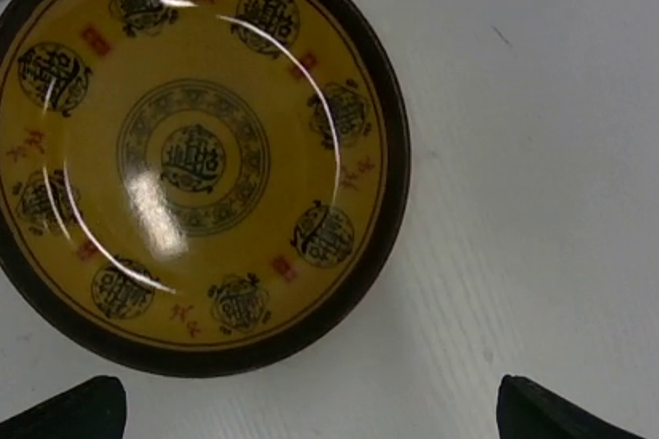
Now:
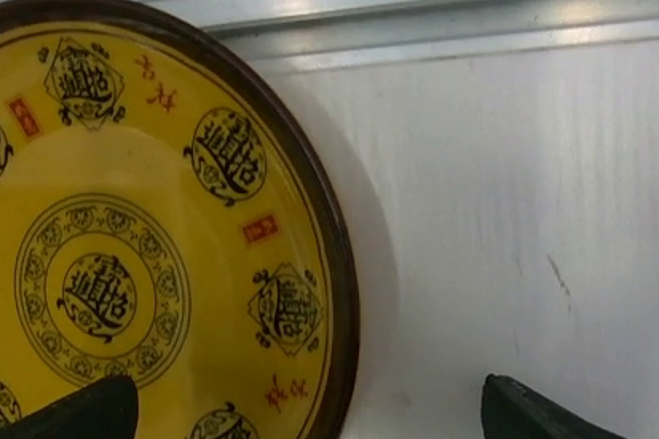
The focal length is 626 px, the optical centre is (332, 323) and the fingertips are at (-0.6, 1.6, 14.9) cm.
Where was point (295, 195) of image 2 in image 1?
[329, 28]
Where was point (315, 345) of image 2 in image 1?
[369, 129]
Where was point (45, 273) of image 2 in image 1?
[144, 158]
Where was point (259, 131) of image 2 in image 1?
out of view
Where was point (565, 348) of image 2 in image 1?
[520, 83]
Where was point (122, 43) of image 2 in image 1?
out of view
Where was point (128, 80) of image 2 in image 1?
out of view
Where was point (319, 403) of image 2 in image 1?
[386, 167]
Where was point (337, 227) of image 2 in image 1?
[369, 35]
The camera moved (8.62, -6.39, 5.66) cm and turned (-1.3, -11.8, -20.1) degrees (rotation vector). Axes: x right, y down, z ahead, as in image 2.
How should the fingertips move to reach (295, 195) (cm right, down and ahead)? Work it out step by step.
Match in image 1: (329, 28)
Lens distortion: small
Without the rotation = (329, 28) rotated by (1.3, 11.8, 20.1) degrees = (568, 40)
Disparity in x = 568 - 295 = 273 px
Pixels from centre = 568 - 332 = 236 px
Depth = (focal length × move right - pixels from centre × move ahead) / disparity = (626 × 8.62 - 236 × 5.66) / 273 = (5396.12 - 1335.76) / 273 = 4060.36 / 273 = 14.9 cm
Right of the camera = (x - centre x) × depth / focal length = (295 - 332) × 14.9 / 626 = -0.9 cm
Down from the camera = (y - centre y) × depth / focal length = (195 - 323) × 14.9 / 626 = -3.0 cm
Offset = (right, down, depth) - fingertips = (-0.9, -3.0, 14.9) - (-0.6, 1.6, 14.9) = (-0.3, -4.6, 0.0) cm
Is that point where the fingertips would close? no
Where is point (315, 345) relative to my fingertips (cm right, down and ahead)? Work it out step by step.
Match in image 1: (369, 129)
Lens distortion: small
Without the rotation = (369, 129) rotated by (1.3, 11.8, 20.1) degrees = (572, 153)
Disparity in x = 572 - 315 = 257 px
Pixels from centre = 572 - 332 = 240 px
Depth = (focal length × move right - pixels from centre × move ahead) / disparity = (626 × 8.62 - 240 × 5.66) / 257 = (5396.12 - 1358.4) / 257 = 4037.72 / 257 = 15.7 cm
Right of the camera = (x - centre x) × depth / focal length = (315 - 332) × 15.7 / 626 = -0.4 cm
Down from the camera = (y - centre y) × depth / focal length = (345 - 323) × 15.7 / 626 = 0.6 cm
Offset = (right, down, depth) - fingertips = (-0.4, 0.6, 15.7) - (-0.6, 1.6, 14.9) = (0.2, -1.0, 0.8) cm
Is that point where the fingertips would close? maybe
